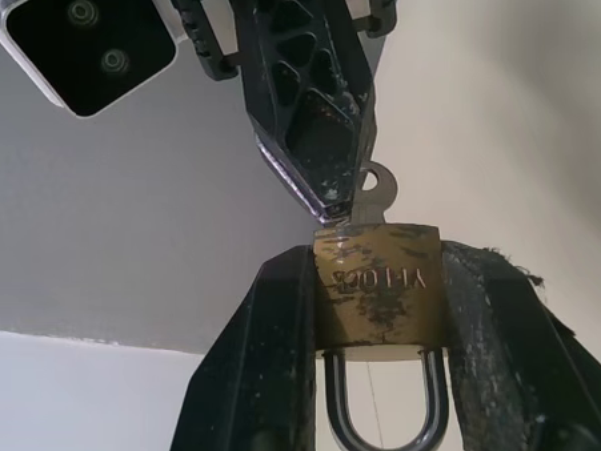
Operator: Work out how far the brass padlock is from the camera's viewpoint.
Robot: 9 cm
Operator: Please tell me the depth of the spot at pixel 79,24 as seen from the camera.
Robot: 14 cm
